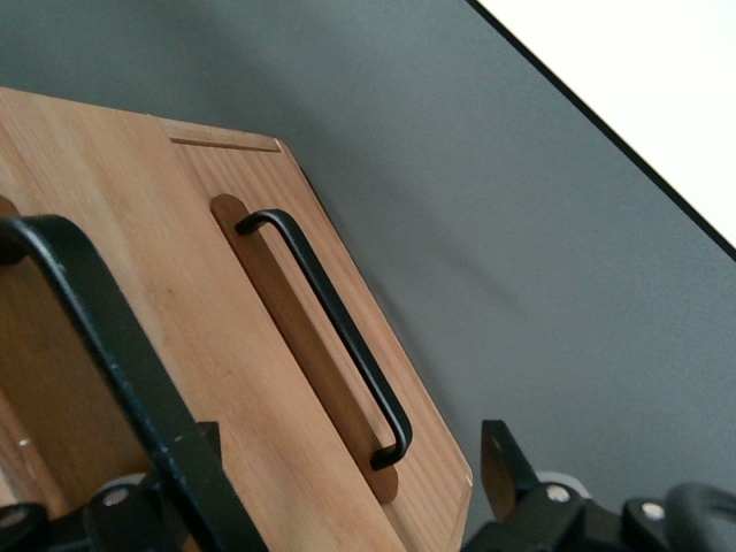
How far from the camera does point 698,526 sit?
0.084 metres

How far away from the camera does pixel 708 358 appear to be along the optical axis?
30.7cm

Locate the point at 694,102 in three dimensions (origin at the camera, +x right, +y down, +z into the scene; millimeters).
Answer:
(206, -112, 282)

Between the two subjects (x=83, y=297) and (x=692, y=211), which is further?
(x=692, y=211)

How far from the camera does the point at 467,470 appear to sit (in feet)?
1.246

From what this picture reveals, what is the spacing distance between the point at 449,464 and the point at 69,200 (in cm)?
31.1

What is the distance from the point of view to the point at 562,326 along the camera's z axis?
1.105ft

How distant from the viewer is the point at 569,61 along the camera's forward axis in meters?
0.300

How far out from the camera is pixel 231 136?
0.321 m

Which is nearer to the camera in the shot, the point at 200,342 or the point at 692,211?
the point at 200,342

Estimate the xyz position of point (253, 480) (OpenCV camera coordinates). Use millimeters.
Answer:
(-51, 86, 187)

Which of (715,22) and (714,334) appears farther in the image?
(714,334)

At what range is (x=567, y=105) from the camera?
1.005 ft

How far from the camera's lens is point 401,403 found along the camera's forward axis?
0.337m

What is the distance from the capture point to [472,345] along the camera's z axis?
36.4cm

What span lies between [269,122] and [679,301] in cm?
35.0

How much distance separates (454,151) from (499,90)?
5.2 cm

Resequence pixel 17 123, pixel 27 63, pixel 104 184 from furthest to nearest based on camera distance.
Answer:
pixel 27 63, pixel 104 184, pixel 17 123

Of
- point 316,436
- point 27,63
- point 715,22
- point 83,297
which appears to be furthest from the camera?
point 27,63

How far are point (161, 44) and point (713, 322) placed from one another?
508mm

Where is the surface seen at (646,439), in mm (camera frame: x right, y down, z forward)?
(207, 124, 332)

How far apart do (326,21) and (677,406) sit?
39.8 cm

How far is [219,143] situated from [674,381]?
36.3 centimetres
